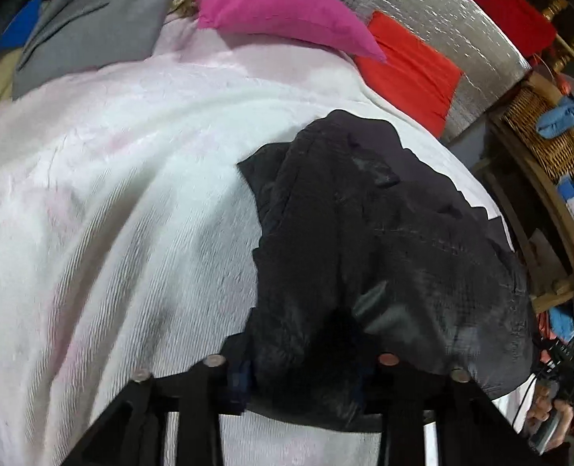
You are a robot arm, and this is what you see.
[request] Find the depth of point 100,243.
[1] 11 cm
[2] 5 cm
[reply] 1
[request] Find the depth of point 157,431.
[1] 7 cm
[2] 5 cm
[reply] 2
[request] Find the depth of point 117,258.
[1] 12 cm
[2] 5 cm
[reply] 1
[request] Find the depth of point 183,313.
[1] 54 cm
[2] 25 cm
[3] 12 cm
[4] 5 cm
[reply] 3
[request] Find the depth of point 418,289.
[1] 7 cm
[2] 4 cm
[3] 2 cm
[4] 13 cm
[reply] 4
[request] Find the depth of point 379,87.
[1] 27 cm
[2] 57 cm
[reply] 2
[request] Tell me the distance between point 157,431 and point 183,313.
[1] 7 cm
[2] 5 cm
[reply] 1
